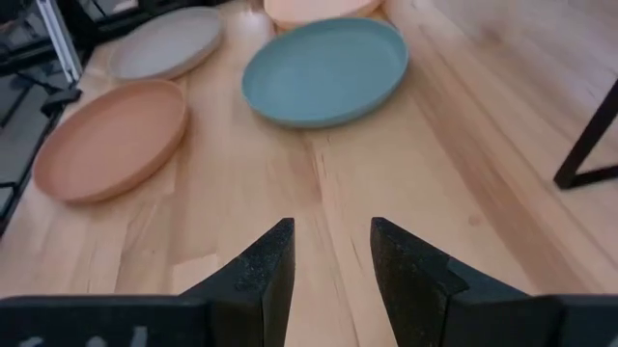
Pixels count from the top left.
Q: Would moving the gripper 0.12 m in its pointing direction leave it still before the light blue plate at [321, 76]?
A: Yes
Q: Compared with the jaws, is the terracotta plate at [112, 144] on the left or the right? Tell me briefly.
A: For the terracotta plate at [112, 144], it's left.
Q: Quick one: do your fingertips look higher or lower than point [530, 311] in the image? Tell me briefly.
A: In the image, the fingertips appear higher than point [530, 311].
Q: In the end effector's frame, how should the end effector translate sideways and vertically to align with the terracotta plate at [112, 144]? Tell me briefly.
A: The gripper should go 0.242 m left and 0.039 m down.
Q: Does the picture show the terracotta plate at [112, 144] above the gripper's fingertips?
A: Yes.
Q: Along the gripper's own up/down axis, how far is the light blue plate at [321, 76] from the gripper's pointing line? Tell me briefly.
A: The light blue plate at [321, 76] is 0.036 m up.
